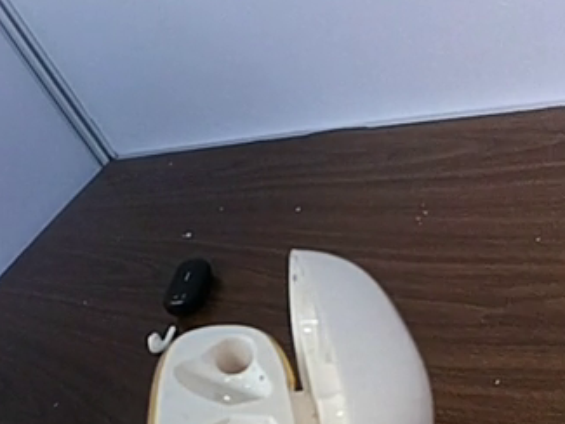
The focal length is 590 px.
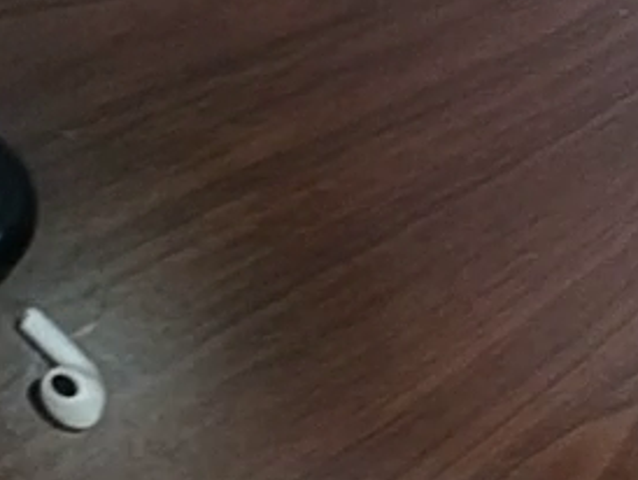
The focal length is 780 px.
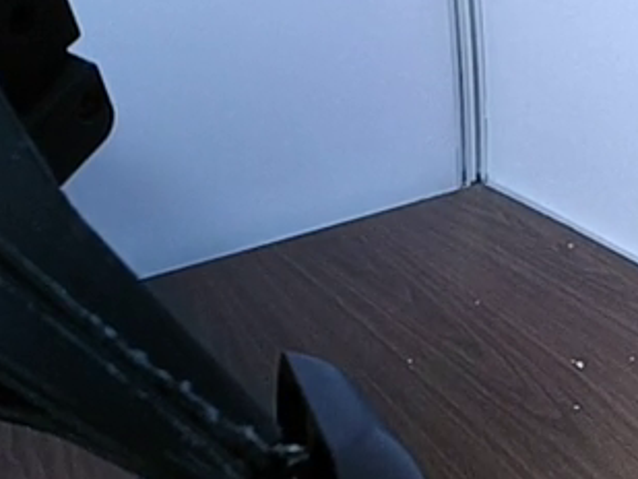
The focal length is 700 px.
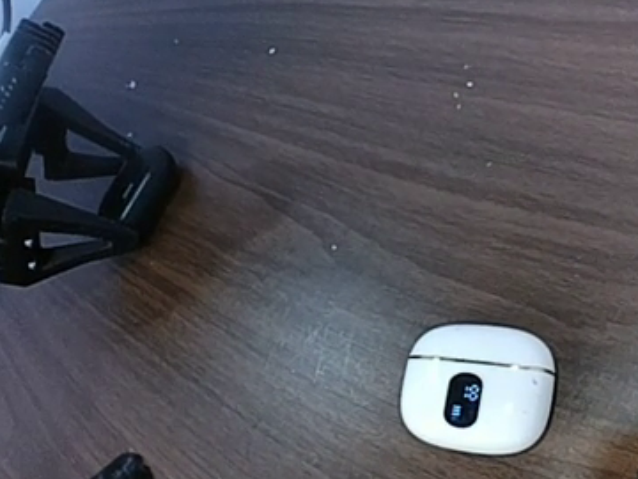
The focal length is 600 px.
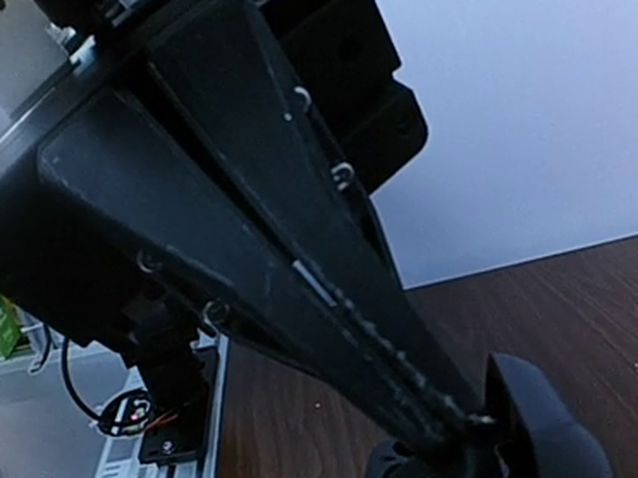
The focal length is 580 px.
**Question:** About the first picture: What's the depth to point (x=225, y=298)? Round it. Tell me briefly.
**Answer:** The depth of point (x=225, y=298) is 0.53 m.

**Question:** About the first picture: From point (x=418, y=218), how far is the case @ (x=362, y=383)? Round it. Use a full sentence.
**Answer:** The estimated distance from the case @ (x=362, y=383) to point (x=418, y=218) is 0.42 m.

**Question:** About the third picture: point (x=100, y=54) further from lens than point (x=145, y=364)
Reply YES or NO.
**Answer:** YES

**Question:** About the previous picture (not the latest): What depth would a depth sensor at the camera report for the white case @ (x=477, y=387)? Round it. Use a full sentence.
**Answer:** The distance between the lens and the white case @ (x=477, y=387) is 0.19 m.

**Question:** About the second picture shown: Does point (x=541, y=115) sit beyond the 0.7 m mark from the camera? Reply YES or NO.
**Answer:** NO

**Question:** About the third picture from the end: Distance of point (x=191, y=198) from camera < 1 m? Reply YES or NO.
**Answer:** YES

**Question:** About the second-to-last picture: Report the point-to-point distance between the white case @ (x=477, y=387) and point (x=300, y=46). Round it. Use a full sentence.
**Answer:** The direct distance between the white case @ (x=477, y=387) and point (x=300, y=46) works out to 0.24 m.

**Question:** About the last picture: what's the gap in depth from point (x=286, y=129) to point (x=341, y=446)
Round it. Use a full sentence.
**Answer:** Point (x=341, y=446) sits deeper in the scene than point (x=286, y=129), by 0.41 m.

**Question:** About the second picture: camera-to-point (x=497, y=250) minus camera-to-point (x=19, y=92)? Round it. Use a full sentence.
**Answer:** The depth gap between point (x=19, y=92) and the farther point (x=497, y=250) is 0.06 m.

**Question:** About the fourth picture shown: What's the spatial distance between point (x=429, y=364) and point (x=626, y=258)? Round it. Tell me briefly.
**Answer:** Point (x=429, y=364) and point (x=626, y=258) are 0.08 m apart.

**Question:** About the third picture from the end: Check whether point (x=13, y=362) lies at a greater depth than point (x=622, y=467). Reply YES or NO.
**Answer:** NO

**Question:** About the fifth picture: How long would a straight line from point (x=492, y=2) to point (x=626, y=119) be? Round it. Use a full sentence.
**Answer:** Measured in 3D, the distance from point (x=492, y=2) to point (x=626, y=119) is 0.27 m.

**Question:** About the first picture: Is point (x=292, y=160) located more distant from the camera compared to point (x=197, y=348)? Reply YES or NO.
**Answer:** YES

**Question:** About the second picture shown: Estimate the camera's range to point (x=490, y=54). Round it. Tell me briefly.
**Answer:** The depth at point (x=490, y=54) is 0.29 m.

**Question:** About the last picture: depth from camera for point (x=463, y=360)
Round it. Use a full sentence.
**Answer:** The estimated depth of point (x=463, y=360) from the camera is 0.57 m.

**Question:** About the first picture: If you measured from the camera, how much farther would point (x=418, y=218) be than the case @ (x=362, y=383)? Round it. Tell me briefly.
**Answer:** Depth-wise, point (x=418, y=218) exceeds the case @ (x=362, y=383) by 0.41 m.

